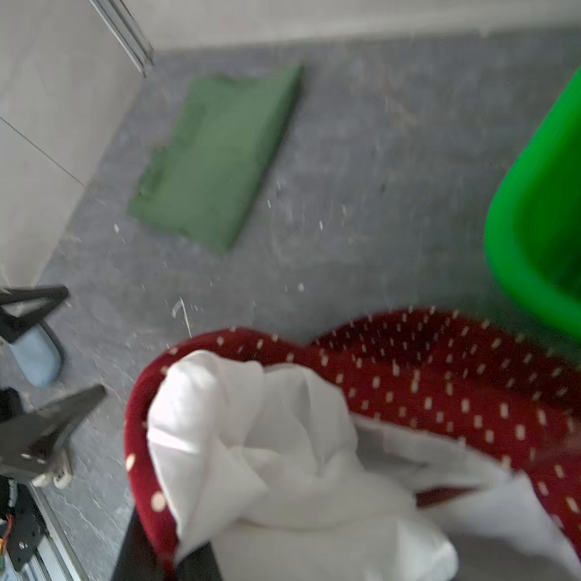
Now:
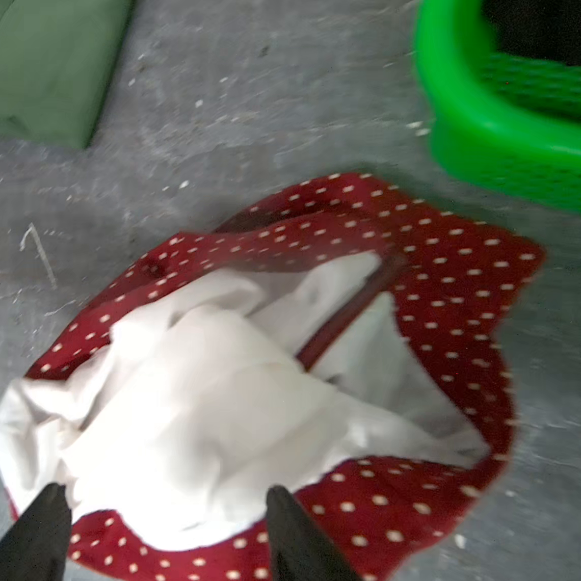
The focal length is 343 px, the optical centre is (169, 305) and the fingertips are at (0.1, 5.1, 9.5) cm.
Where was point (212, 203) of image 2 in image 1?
[323, 305]
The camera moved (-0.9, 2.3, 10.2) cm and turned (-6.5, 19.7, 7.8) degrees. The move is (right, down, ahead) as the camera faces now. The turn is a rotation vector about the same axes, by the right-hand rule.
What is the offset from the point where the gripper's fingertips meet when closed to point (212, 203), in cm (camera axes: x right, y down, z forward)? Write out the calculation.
Match in image 1: (323, 305)
Lens distortion: small, but non-square pixels can throw off triangulation
Depth by eye ≈ 27.9 cm
Right of the camera ≈ 3.5 cm
Down from the camera ≈ -7.7 cm
Offset = (right, down, depth) - fingertips = (3.5, -7.7, 27.9) - (0.1, 5.1, 9.5) = (3.4, -12.8, 18.4) cm
Would closing now pinch that exact spot? no
